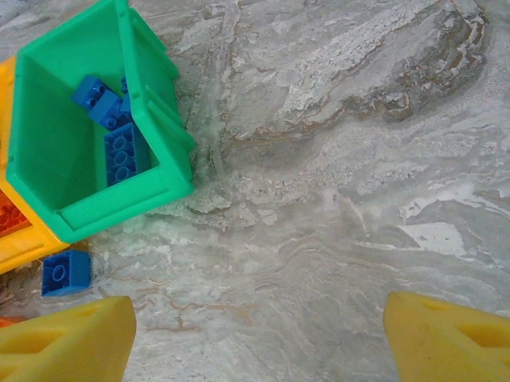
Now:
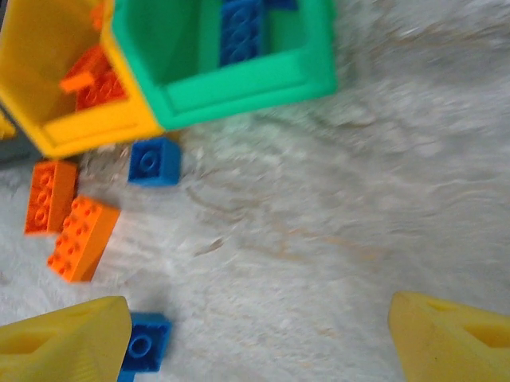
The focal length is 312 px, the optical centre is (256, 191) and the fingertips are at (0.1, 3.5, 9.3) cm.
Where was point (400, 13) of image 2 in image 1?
[237, 122]
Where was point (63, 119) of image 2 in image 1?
out of view
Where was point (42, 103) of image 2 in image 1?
out of view
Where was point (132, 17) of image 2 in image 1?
[23, 167]
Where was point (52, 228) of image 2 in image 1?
out of view
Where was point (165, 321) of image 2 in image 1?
out of view
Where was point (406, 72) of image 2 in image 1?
[247, 164]
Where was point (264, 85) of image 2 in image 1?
[138, 197]
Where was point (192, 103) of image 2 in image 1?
[86, 220]
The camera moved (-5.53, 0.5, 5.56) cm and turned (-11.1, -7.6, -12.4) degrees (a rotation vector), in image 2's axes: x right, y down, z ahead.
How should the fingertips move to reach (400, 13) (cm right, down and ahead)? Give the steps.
Match in image 1: (237, 122)
Lens distortion: small
Without the rotation = (237, 122) rotated by (11.1, 7.6, 12.4) degrees = (302, 57)
Shift in x = 302 - 400 = -98 px
Pixels from centre = 302 - 256 = 46 px
Depth = (focal length * move right - pixels from centre * move ahead) / shift = (312 * (-5.53) - 46 * 5.56) / (-98) = (-1725.36 - 255.76) / (-98) = -1981.12 / (-98) = 20.2 cm
Right of the camera ~ 9.5 cm
Down from the camera ~ -11.6 cm
From the fingertips = (right, down, depth) - fingertips = (9.5, -11.6, 20.2) - (0.1, 3.5, 9.3) = (9.4, -15.1, 10.9) cm
Between the fingers? no
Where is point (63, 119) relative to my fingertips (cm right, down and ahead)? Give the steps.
Match in image 1: out of view, so can't triangulate
Depth by eye ~ 23.7 cm
Right of the camera = (x - centre x) * depth / focal length = (63 - 256) * 23.7 / 312 = -14.7 cm
Down from the camera = (y - centre y) * depth / focal length = (119 - 191) * 23.7 / 312 = -5.5 cm
From the fingertips = (right, down, depth) - fingertips = (-14.7, -5.5, 23.7) - (0.1, 3.5, 9.3) = (-14.8, -9.0, 14.4) cm
Between the fingers? no
